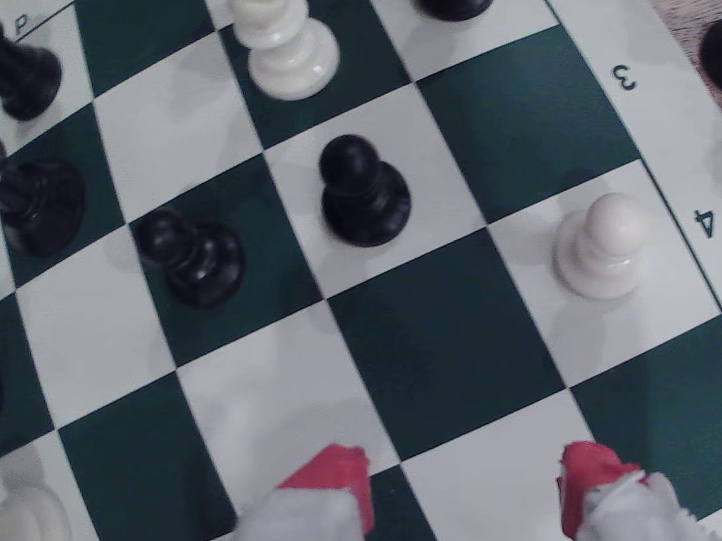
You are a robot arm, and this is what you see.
How far off is the spot at (484,440) from whoever took this picture? Use meters. Number only.
0.154
How much is the distance from the spot at (60,47) to the spot at (476,399)? Use meters. Number only.
0.143
Distance from camera: which is greater, the spot at (60,47) or the spot at (610,293)?
spot at (60,47)
I'm wondering how far the spot at (106,136) is from the spot at (610,293). Use meters. Number only.
0.123
I need to know: is the spot at (59,495) over 0.08 meters from the camera? (yes/no)
yes
the spot at (106,136) or the spot at (363,202) nearer to camera
spot at (363,202)
